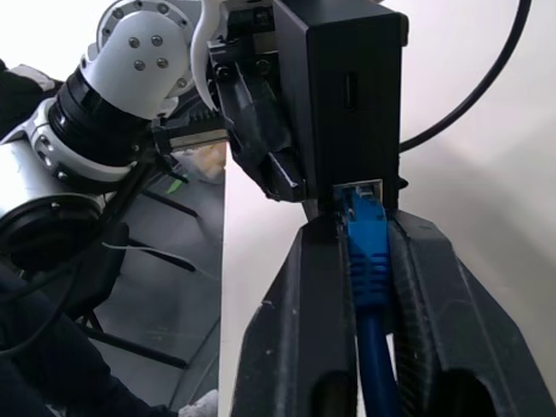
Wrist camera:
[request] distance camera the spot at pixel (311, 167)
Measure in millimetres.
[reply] Around 101 millimetres.
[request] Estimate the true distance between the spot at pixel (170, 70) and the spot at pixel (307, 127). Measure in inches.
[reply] Around 6.9 inches, point to point.
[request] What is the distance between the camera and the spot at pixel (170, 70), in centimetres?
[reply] Looks like 25.1 centimetres.
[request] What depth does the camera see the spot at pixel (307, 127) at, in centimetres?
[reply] I'd say 9.7 centimetres.
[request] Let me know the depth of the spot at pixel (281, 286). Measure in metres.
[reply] It's roughly 0.074 metres from the lens.
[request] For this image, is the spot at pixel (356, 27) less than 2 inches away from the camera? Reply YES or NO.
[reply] NO
